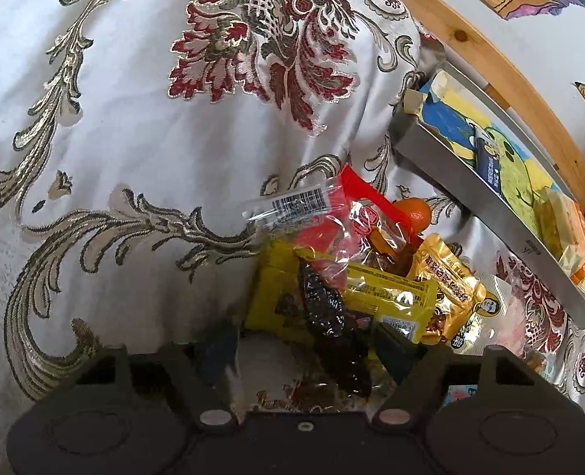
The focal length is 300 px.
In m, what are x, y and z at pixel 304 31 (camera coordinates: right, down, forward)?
(0.006, -0.148, 0.182)

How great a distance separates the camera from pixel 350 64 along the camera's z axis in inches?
8.01

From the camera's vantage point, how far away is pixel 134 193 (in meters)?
0.138

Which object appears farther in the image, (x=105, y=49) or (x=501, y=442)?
(x=105, y=49)

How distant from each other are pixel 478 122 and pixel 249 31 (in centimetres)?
37.0

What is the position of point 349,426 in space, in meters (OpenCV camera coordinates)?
(0.012, 0.040, 0.056)

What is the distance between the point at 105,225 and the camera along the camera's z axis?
0.413ft

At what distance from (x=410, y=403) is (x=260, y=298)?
10.1 centimetres

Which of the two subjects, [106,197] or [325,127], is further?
[325,127]

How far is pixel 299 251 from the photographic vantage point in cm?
15.6

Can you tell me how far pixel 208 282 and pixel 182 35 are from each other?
145 millimetres

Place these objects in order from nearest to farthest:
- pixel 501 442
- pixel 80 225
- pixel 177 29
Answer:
pixel 501 442, pixel 80 225, pixel 177 29

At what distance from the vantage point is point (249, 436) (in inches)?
2.08

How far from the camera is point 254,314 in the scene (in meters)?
0.152

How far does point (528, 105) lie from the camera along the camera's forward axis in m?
0.338

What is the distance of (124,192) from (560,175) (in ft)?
1.964

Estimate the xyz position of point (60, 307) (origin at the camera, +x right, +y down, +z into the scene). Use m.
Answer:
(-0.101, 0.028, 0.101)

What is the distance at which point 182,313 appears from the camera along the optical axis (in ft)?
0.424

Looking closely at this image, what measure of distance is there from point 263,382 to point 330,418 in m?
0.091

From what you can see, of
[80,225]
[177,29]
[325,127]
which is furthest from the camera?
[325,127]

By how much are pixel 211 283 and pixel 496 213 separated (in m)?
0.248

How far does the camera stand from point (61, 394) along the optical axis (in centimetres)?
5.5
